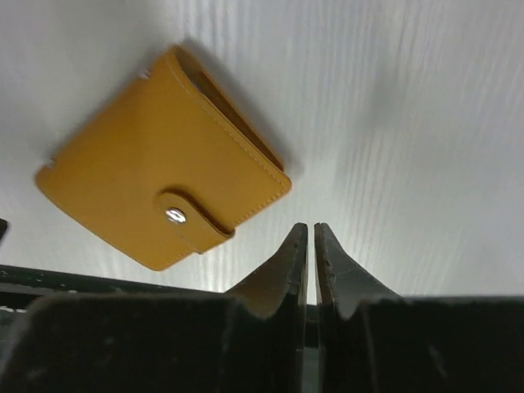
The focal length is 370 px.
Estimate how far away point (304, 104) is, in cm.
16.2
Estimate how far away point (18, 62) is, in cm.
16.1
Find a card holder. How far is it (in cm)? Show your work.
Pixel: (165, 173)
Opposite edges: (103, 109), (225, 239)
Size in pixels = √((225 - 103)² + (239 - 109)²) = 178 px
Physical size ≈ 7.9 cm
Depth = focal length × physical size / size in pixels = 370 × 7.9 / 178 = 16.4 cm
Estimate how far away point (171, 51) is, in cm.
14.5
